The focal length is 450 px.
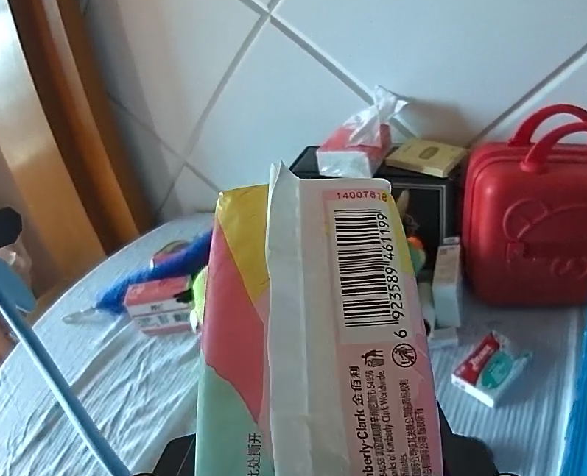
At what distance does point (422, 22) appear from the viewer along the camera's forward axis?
0.648m

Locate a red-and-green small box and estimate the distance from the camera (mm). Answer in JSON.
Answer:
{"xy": [491, 367], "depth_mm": 550}

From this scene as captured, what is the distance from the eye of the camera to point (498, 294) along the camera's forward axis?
632 mm

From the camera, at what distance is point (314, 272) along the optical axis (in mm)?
85

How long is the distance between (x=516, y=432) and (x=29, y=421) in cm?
75.9

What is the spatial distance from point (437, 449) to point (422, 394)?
0.41 inches

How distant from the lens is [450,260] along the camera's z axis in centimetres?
65.2

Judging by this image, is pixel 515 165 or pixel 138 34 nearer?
pixel 515 165

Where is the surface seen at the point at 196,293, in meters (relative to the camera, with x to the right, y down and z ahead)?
(-0.144, 0.081, 0.659)

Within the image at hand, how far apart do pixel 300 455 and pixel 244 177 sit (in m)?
0.955

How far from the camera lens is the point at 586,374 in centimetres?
36.0

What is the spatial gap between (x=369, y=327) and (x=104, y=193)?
43.38 inches

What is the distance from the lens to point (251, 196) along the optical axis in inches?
3.86

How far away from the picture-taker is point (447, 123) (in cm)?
73.1

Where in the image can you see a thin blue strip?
[35, 349]

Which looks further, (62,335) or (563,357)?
(62,335)

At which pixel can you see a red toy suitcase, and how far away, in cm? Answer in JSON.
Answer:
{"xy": [538, 227], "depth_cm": 54.8}

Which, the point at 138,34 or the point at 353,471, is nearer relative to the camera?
the point at 353,471

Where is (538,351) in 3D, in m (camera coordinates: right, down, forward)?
(0.351, 0.158, 0.570)

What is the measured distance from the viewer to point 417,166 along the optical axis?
685mm
